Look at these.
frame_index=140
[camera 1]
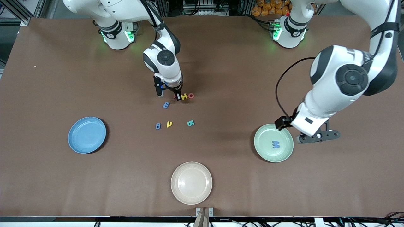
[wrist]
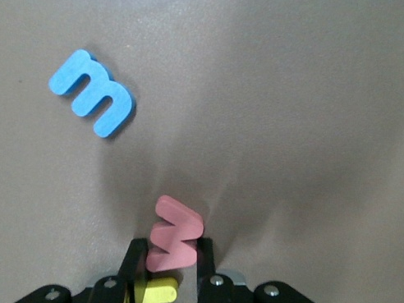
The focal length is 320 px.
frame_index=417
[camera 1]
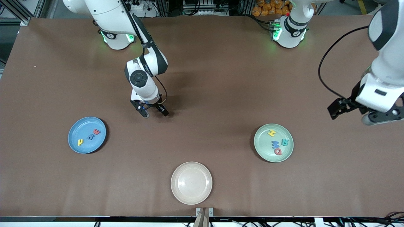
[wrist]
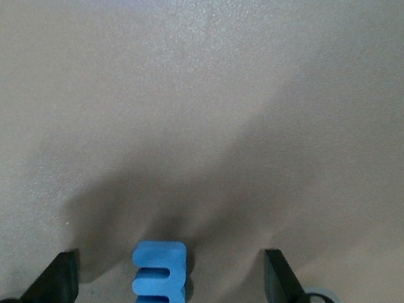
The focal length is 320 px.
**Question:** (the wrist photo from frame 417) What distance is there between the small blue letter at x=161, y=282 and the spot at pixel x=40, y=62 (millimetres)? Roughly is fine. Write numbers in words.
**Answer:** one hundred nine millimetres

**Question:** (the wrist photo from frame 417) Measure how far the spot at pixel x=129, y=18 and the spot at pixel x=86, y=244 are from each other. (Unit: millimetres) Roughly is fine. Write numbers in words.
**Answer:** one hundred three millimetres

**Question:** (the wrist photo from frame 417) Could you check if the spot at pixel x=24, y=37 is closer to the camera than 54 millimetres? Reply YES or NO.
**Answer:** NO

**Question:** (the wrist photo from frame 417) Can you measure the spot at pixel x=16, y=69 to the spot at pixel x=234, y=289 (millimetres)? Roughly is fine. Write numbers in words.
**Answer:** one hundred forty millimetres

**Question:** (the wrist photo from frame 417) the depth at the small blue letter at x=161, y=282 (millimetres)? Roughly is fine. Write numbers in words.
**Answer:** one hundred forty-one millimetres

